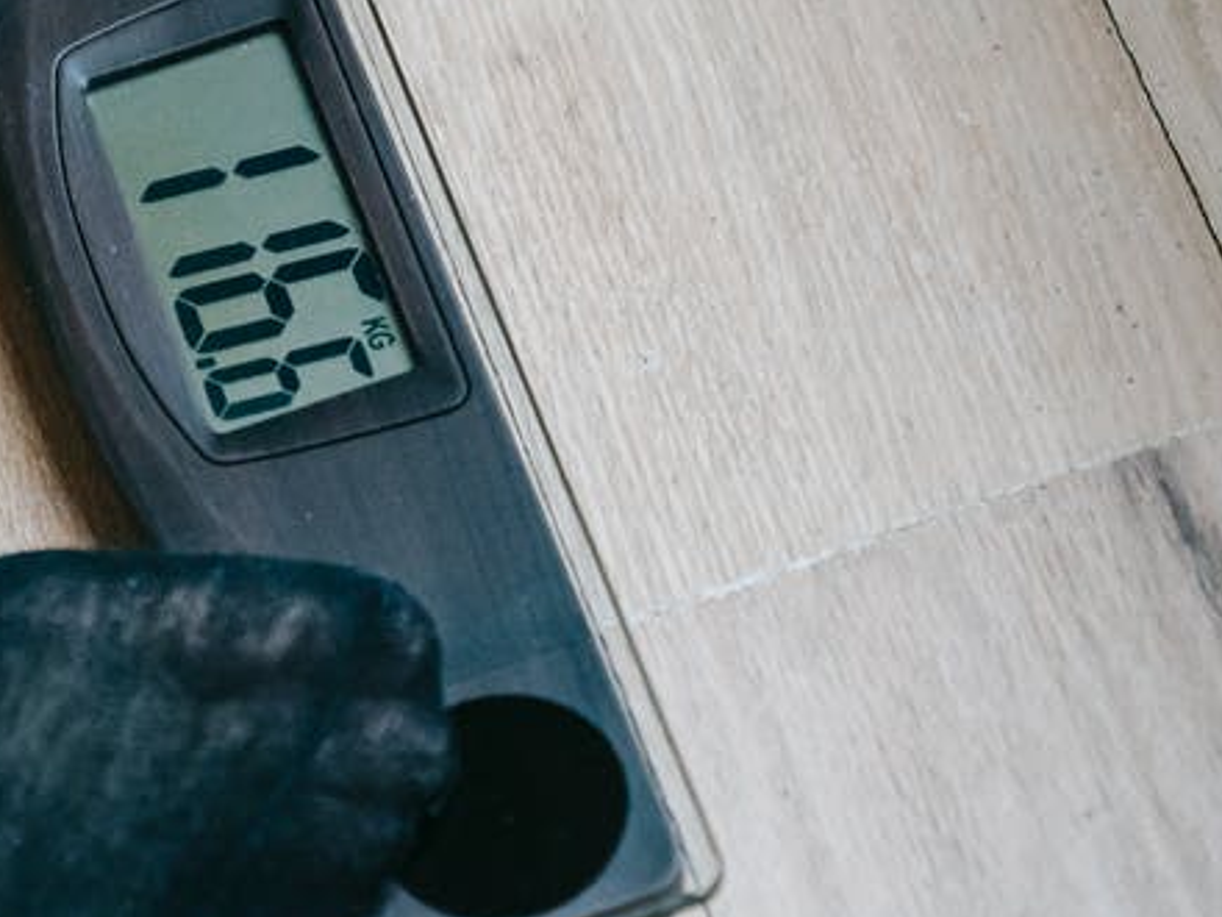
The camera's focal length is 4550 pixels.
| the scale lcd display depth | 0.862 m. |
